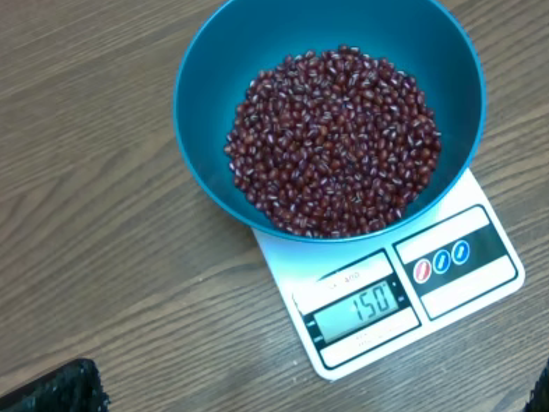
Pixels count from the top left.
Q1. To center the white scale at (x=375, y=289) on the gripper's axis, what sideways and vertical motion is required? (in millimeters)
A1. right: 32 mm, down: 95 mm

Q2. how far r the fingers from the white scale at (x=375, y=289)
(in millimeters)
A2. 203 mm

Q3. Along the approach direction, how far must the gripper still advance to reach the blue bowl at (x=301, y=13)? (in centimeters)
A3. 24.7 cm

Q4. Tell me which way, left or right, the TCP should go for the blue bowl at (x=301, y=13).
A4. left

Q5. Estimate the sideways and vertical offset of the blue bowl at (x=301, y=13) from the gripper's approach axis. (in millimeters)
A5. left: 16 mm, up: 67 mm

